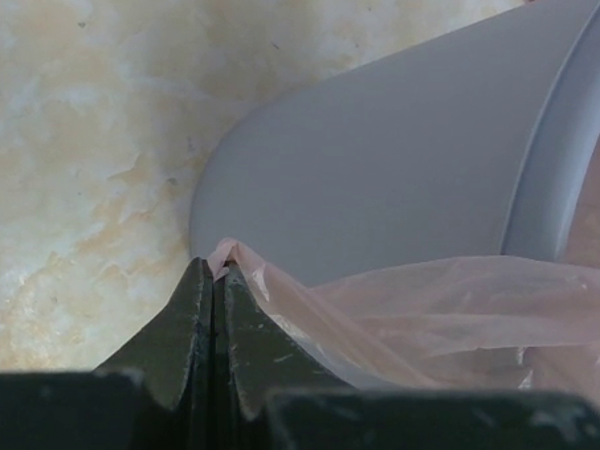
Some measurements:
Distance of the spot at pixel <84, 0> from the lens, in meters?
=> 0.317
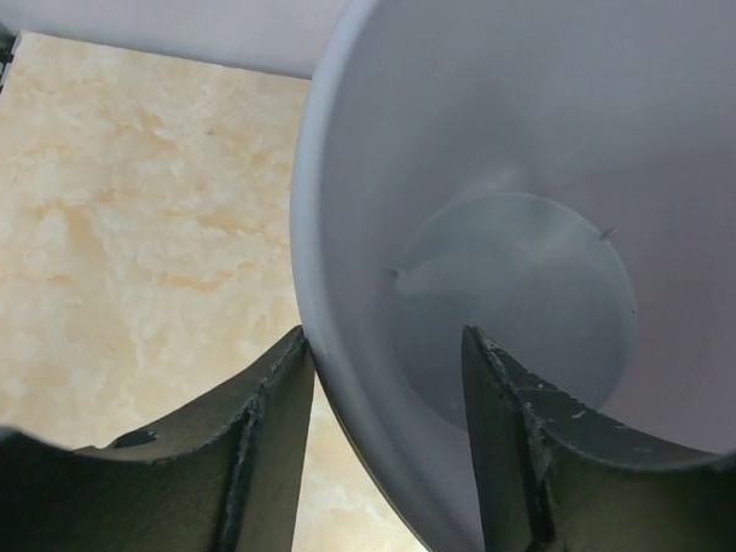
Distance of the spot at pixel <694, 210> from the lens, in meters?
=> 0.207
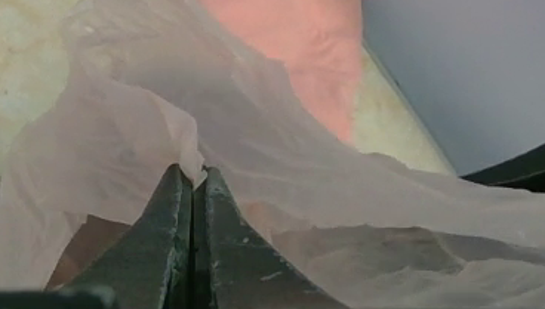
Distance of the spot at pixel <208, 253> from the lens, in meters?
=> 0.092
